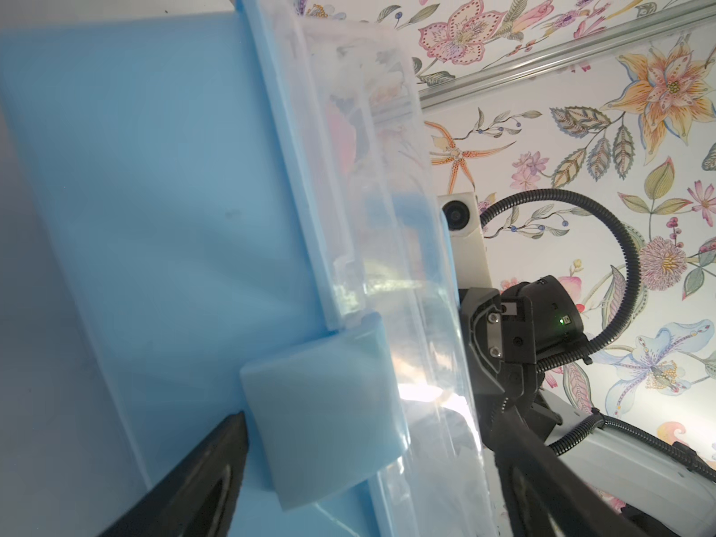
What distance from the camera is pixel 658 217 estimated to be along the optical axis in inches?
23.45

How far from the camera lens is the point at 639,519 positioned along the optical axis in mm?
297

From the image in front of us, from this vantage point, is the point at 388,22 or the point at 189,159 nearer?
the point at 189,159

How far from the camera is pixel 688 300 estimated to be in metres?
0.585

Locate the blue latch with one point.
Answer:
(322,419)

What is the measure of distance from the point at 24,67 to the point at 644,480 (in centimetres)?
47.7

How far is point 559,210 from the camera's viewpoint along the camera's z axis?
642 millimetres

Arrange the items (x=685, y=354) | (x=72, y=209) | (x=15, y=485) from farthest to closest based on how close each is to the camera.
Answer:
(x=685, y=354) → (x=15, y=485) → (x=72, y=209)

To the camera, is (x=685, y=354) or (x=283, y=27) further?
(x=685, y=354)

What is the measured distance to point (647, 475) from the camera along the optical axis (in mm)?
281

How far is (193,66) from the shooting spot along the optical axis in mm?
86

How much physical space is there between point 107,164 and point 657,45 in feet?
3.136

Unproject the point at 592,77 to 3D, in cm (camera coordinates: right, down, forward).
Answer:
(51.2, -38.9, 62.2)

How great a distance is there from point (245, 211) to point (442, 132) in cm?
71.4

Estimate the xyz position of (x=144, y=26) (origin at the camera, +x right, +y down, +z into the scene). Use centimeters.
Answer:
(-5.8, -6.2, 8.4)

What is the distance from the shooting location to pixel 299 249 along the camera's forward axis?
96 millimetres

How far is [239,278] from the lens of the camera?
0.306 ft

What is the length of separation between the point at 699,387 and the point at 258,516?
0.883 m
